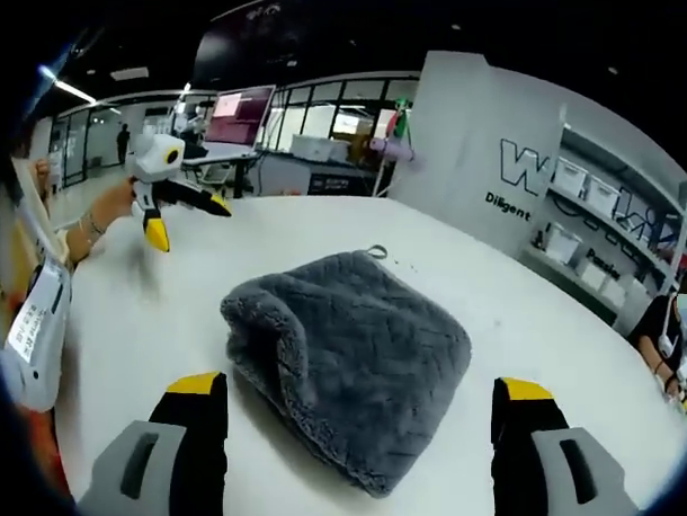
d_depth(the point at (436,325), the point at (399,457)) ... 9.1 cm.
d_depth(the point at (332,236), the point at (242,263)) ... 18.0 cm.
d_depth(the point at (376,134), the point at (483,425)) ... 331.1 cm.
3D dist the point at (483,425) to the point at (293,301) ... 22.6 cm.
